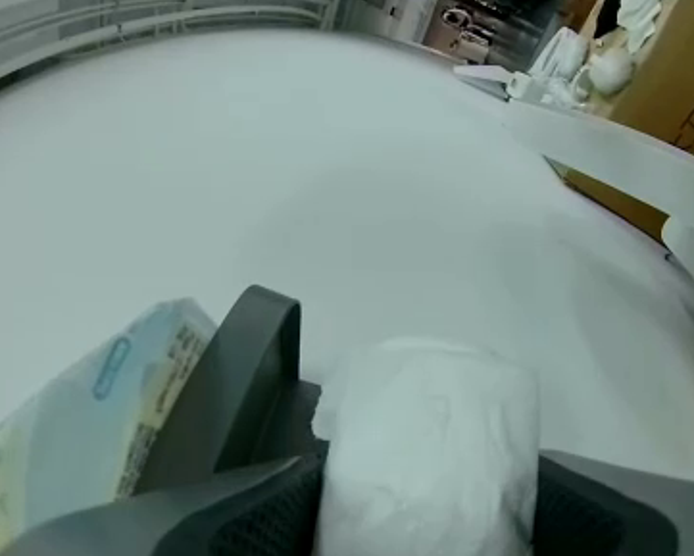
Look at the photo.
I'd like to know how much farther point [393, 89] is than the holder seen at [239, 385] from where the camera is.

716 mm.

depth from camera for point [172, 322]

93 mm.

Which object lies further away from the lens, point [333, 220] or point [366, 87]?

Point [366, 87].

